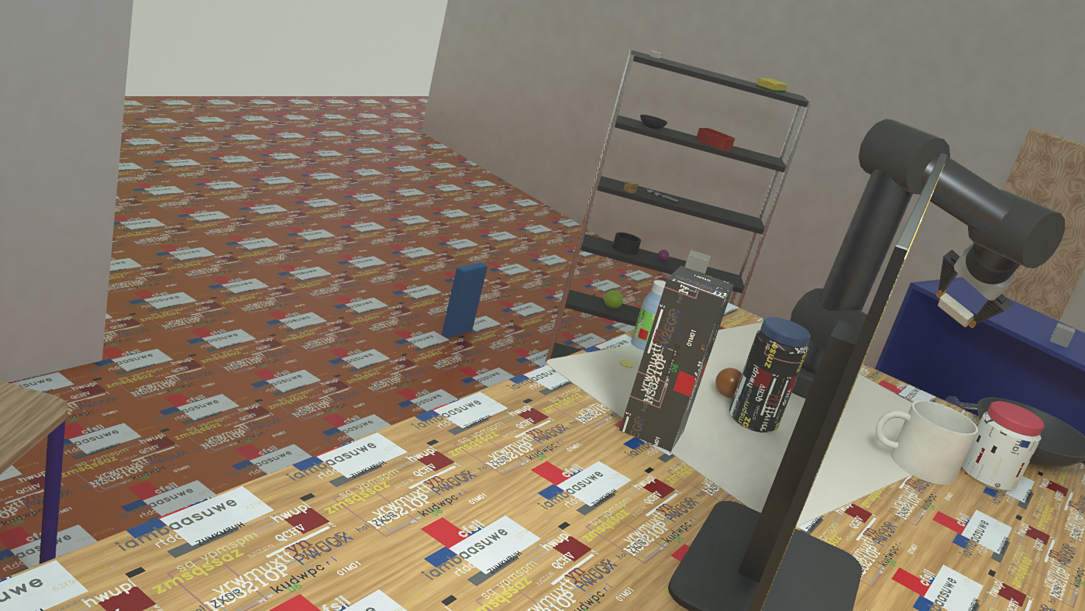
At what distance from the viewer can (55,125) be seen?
241.1cm

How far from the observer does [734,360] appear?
153.6cm

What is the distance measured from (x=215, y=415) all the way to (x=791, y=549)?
80.07 inches

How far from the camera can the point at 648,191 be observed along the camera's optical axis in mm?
3397

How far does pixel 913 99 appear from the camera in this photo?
12.579 feet

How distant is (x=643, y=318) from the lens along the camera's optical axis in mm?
1469

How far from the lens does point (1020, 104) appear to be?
11.589 ft

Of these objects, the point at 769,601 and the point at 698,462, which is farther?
the point at 698,462

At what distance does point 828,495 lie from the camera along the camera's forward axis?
3.938 ft

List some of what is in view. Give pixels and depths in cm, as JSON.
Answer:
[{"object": "jar", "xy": [1003, 446], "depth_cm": 131.0}, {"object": "box", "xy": [675, 357], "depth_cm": 116.8}]

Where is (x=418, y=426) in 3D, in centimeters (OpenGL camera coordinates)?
(-14.2, -13.8, -111.5)

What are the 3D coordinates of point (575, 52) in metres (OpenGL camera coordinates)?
(0.177, 1.363, -5.236)

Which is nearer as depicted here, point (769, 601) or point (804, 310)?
point (769, 601)

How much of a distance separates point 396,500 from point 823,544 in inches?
18.63

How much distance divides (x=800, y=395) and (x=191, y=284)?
8.393 feet

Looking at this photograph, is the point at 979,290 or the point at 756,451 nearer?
the point at 756,451

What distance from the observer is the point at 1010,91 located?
11.660 ft

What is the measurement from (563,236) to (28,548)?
3.310 m
